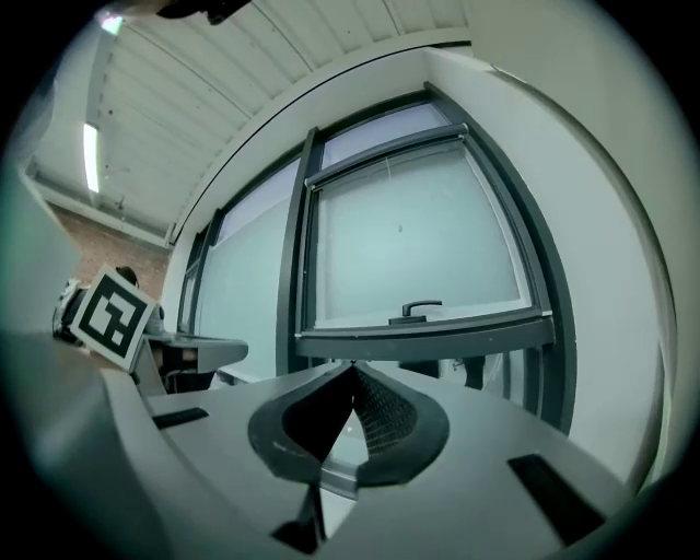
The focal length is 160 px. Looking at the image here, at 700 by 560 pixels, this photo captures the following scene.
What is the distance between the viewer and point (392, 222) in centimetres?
64.2

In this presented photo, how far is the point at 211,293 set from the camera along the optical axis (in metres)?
1.336

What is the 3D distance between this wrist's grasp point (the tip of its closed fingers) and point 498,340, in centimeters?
45.7

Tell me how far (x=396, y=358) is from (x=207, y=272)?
2.108 metres

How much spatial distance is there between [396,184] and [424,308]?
22.09 inches

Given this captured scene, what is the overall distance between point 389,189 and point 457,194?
292 mm

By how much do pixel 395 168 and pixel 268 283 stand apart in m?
0.922

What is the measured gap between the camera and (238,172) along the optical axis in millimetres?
1380

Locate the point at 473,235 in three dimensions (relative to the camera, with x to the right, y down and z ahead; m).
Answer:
(0.415, -0.150, 0.486)

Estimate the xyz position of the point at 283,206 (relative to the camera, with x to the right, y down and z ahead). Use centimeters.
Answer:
(-47.5, -50.5, 104.2)

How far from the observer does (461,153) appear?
0.568 m

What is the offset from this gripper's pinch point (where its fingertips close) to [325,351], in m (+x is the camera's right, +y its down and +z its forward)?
(-0.088, 0.202, 0.443)

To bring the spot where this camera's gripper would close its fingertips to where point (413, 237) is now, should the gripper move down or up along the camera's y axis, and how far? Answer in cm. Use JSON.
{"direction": "up", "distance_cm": 20.6}

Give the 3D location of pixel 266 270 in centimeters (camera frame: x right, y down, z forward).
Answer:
(-53.0, -5.2, 94.8)

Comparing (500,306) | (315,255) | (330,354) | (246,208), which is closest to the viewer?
(500,306)

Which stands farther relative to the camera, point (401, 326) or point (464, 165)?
point (464, 165)

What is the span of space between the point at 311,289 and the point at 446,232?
0.578 m

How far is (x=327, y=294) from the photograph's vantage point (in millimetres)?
692

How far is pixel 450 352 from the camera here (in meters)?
0.383

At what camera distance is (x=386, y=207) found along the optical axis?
2.203 feet

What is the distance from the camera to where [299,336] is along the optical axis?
23.86 inches

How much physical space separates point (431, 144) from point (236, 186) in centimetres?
199.2

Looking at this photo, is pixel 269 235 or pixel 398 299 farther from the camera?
pixel 269 235

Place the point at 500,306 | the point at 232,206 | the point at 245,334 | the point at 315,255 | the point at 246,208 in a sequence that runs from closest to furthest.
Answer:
the point at 500,306 < the point at 315,255 < the point at 245,334 < the point at 246,208 < the point at 232,206

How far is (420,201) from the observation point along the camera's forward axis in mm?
607

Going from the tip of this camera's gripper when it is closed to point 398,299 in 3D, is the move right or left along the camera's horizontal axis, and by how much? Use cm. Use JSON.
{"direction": "right", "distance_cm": 16.5}
